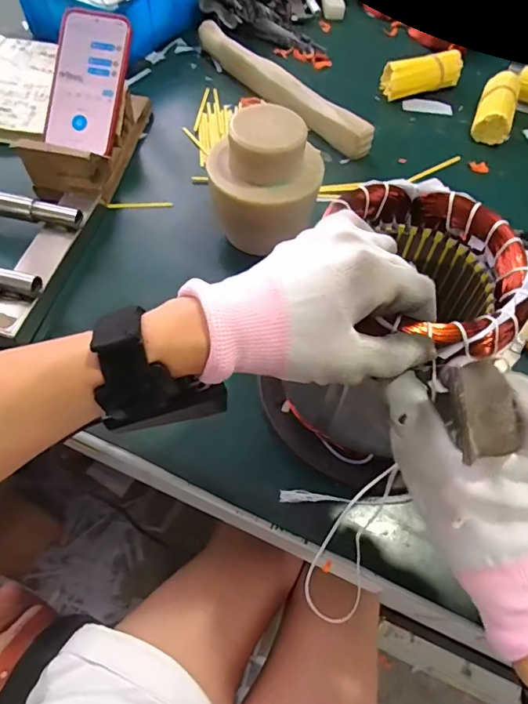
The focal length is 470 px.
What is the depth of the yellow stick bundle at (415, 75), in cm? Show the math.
Edge pixels: (379, 84), (462, 68)
True size across the view ≈ 12.4 cm
Size in the image = √((462 - 379)² + (84 - 68)²) = 85 px
Distance from the camera = focal length × true size / size in the image = 470 × 12.4 / 85 = 68.6 cm
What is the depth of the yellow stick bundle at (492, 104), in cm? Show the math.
Edge pixels: (508, 70), (486, 145)
True size across the view ≈ 10.7 cm
Size in the image = √((508 - 486)² + (145 - 70)²) = 78 px
Distance from the camera = focal length × true size / size in the image = 470 × 10.7 / 78 = 64.5 cm
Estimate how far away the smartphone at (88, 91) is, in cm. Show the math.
Edge pixels: (100, 11), (76, 152)
True size across the view ≈ 16.5 cm
Size in the image = √((100 - 76)² + (152 - 11)²) = 143 px
Distance from the camera = focal length × true size / size in the image = 470 × 16.5 / 143 = 54.2 cm
